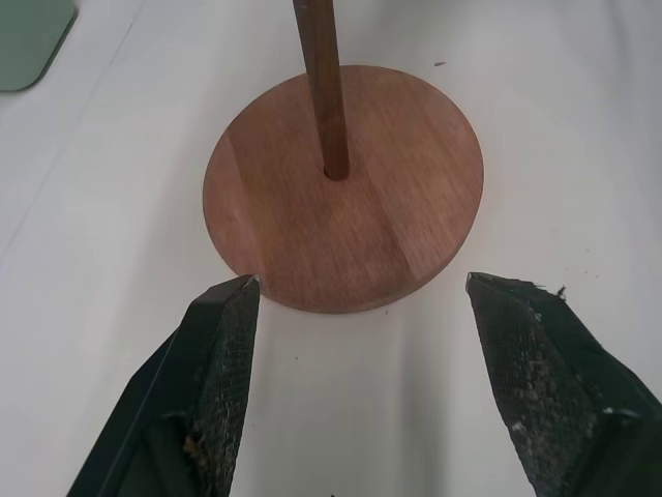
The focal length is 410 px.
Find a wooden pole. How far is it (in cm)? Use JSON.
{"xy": [316, 21], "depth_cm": 12.1}
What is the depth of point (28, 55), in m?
0.272
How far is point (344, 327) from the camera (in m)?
0.177
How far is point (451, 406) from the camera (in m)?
0.157
